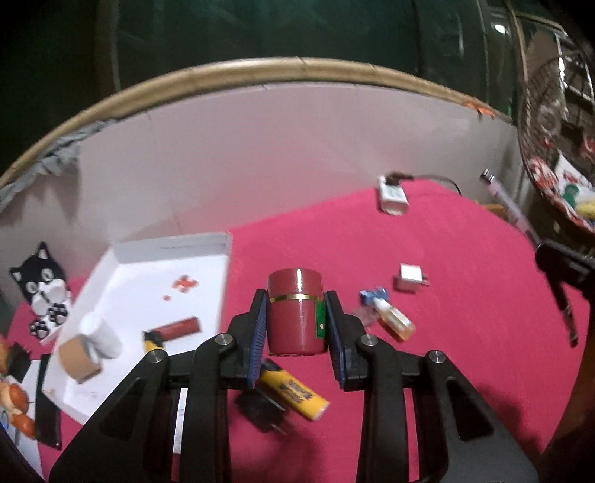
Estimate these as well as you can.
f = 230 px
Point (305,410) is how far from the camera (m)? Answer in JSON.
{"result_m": 0.161}
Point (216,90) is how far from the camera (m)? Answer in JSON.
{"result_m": 0.318}
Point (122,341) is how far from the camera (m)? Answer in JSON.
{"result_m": 0.223}
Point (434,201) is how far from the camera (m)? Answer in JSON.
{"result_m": 0.453}
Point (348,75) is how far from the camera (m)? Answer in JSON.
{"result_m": 0.396}
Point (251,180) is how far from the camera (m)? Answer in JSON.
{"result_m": 0.396}
